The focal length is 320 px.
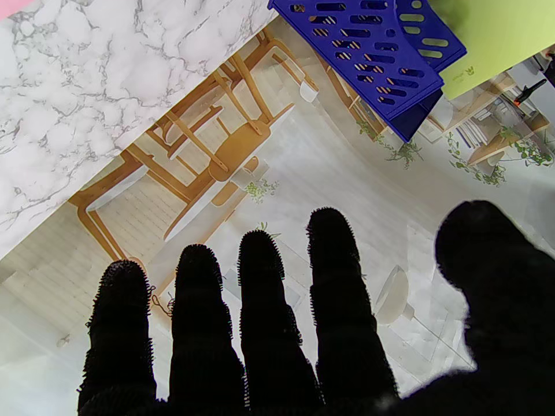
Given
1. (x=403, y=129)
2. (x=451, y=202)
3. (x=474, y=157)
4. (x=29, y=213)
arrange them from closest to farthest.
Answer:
(x=29, y=213) < (x=403, y=129) < (x=451, y=202) < (x=474, y=157)

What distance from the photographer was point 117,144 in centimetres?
41.6

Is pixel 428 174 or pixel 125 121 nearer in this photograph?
pixel 125 121

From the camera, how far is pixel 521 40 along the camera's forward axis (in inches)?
15.58

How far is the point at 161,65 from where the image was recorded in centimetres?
35.6

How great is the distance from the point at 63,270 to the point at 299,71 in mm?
633

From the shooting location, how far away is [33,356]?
0.425 metres

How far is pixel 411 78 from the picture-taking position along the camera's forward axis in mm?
423

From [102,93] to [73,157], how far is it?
0.299ft

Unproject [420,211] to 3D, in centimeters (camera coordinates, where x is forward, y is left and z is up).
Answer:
(81.0, -36.7, -1.0)

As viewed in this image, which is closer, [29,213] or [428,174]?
[29,213]

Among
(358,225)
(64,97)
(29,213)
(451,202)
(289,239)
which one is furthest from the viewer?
(451,202)

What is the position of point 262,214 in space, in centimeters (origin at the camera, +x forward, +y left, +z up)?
(65.1, 3.1, -1.3)

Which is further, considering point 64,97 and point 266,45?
point 266,45

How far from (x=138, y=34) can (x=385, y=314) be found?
64.2 cm

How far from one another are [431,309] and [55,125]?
75.9cm

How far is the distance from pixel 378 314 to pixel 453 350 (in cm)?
21.1

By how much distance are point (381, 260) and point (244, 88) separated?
48.2 centimetres

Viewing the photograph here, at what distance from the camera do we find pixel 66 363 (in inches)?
17.63

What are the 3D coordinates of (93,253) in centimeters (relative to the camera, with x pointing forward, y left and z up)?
(50.3, 29.4, -7.4)

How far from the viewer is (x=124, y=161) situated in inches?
21.85

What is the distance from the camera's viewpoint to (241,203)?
0.643 m

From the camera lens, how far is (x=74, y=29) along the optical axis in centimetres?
22.0
